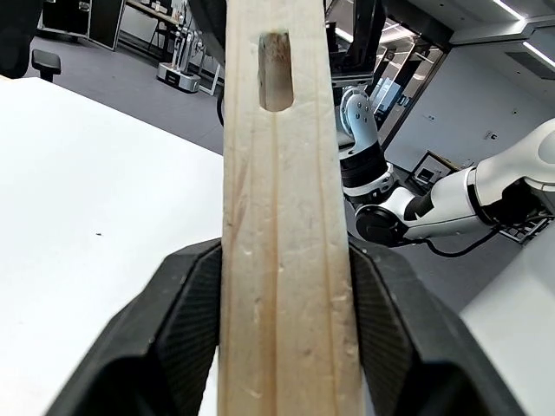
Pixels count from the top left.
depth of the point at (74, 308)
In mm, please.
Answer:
236
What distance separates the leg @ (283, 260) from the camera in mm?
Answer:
79
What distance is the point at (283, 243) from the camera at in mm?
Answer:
80
